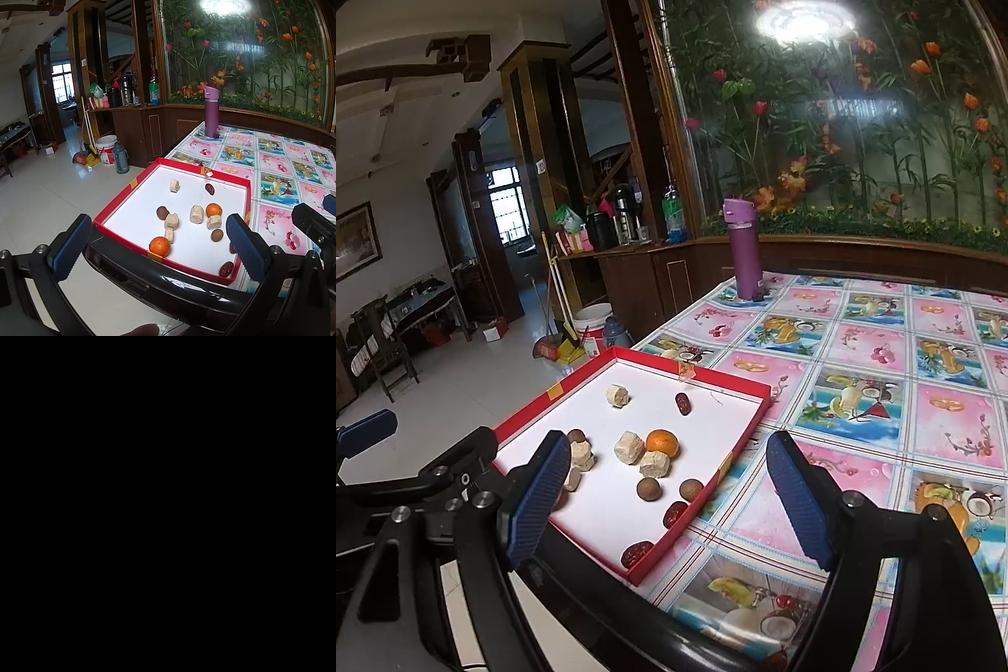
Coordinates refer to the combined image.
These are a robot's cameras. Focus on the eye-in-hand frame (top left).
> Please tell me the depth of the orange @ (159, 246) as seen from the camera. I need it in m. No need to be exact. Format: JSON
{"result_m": 0.2}
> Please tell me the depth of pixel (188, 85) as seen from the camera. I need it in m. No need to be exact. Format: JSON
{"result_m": 1.4}
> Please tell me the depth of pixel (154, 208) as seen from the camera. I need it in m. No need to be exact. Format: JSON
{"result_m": 0.3}
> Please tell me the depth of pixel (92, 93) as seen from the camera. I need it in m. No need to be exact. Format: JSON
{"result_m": 1.7}
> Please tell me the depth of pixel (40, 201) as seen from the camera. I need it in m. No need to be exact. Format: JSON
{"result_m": 1.4}
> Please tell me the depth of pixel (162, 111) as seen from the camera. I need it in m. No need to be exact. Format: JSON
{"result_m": 1.6}
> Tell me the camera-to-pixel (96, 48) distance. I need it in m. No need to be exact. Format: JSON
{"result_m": 1.6}
